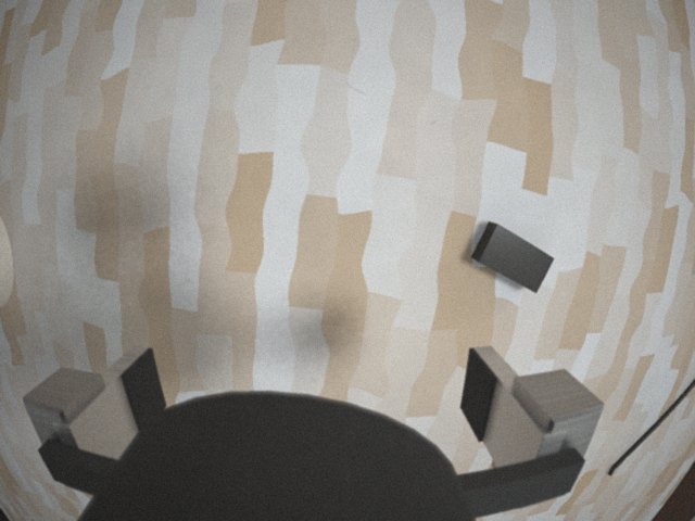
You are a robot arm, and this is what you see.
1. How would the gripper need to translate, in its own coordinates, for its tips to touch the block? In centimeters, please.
The block is 9.8 cm to the right, 3.0 cm up and 6.0 cm forward.
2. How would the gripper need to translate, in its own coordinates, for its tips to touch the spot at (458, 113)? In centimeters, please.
The spot at (458, 113) is 7.1 cm to the right, 10.0 cm up and 7.1 cm forward.
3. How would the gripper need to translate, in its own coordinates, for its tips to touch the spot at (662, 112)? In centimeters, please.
The spot at (662, 112) is 22.9 cm to the right, 12.8 cm up and 6.5 cm forward.
